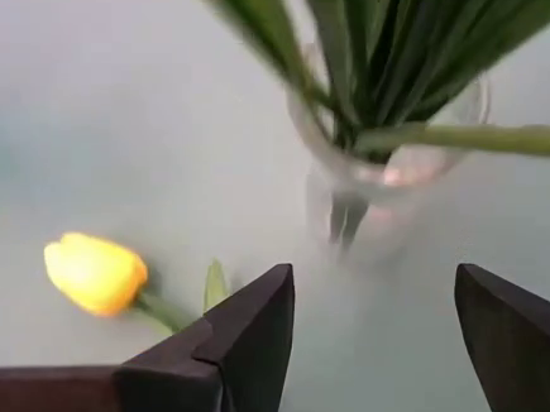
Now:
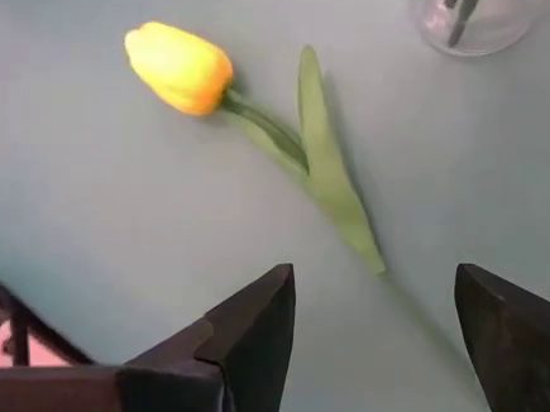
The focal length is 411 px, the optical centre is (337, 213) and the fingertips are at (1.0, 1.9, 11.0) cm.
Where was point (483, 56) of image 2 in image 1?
[369, 266]
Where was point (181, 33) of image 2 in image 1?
[101, 243]
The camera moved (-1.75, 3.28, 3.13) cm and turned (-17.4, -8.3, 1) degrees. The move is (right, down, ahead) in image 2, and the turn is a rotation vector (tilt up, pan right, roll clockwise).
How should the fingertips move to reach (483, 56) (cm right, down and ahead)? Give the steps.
Same point in image 1: (369, 266)
Lens distortion: small
With the camera's turn undone = (369, 266) rotated by (17.4, 8.3, -1) degrees = (431, 139)
Shift in y = 139 - 56 = 83 px
Pixels from centre = 139 - 213 = -74 px
Depth = (focal length × move down - pixels from centre × move ahead) / shift = (411 × 3.28 - (-74) × 3.13) / 83 = (1348.08 - (-231.62)) / 83 = 1579.7 / 83 = 19.0 cm
Right of the camera = (x - centre x) × depth / focal length = (483 - 337) × 19.0 / 411 = 6.7 cm
Down from the camera = (y - centre y) × depth / focal length = (56 - 213) × 19.0 / 411 = -7.3 cm
Offset = (right, down, depth) - fingertips = (6.7, -7.3, 19.0) - (1.0, 1.9, 11.0) = (5.7, -9.2, 8.0) cm
If I closed now, would that point be between the fingertips? no
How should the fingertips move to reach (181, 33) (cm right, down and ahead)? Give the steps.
Same point in image 1: (101, 243)
Lens distortion: small
With the camera's turn undone = (101, 243) rotated by (17.4, 8.3, -1) degrees = (170, 122)
Shift in y = 122 - 33 = 89 px
Pixels from centre = 122 - 213 = -91 px
Depth = (focal length × move down - pixels from centre × move ahead) / shift = (411 × 3.28 - (-91) × 3.13) / 89 = (1348.08 - (-284.83)) / 89 = 1632.91 / 89 = 18.3 cm
Right of the camera = (x - centre x) × depth / focal length = (181 - 337) × 18.3 / 411 = -6.9 cm
Down from the camera = (y - centre y) × depth / focal length = (33 - 213) × 18.3 / 411 = -8.0 cm
Offset = (right, down, depth) - fingertips = (-6.9, -8.0, 18.3) - (1.0, 1.9, 11.0) = (-7.9, -9.9, 7.3) cm
If I closed now, would that point be between the fingertips? no
